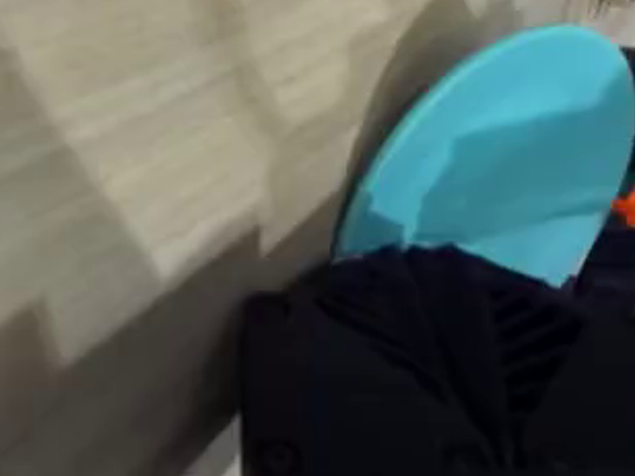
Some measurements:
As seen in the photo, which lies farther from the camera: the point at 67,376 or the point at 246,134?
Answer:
point at 246,134
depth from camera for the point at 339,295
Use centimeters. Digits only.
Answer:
16.6
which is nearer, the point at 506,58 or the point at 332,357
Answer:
point at 332,357
